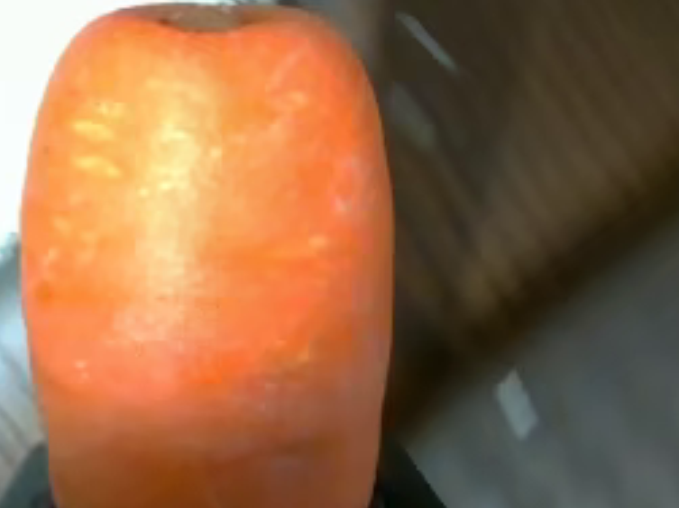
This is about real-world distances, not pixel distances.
<question>Please give distance of the spot at (658, 449) from the spot at (450, 171). Roughly is fine.</question>
<answer>8 centimetres.</answer>
<question>How far back from the lens is the spot at (564, 87)? Roughly is fine.</question>
<answer>20 centimetres.</answer>
<question>What depth does the camera see the spot at (426, 49) at? Roughly is fine.</question>
<answer>19 centimetres.</answer>
<question>Please tell me the depth of the spot at (482, 452) as seen from the camera. Roughly is fine.</question>
<answer>21 centimetres.</answer>
<question>How far does the camera sit from the spot at (466, 68)? Roughly is fine.</question>
<answer>19 centimetres.</answer>
<question>From the camera, how far is the spot at (450, 171)? Roughly is fine.</question>
<answer>20 centimetres.</answer>
<question>Where along the depth axis is the spot at (658, 449), counting from the camera? Roughly is fine.</question>
<answer>22 centimetres.</answer>
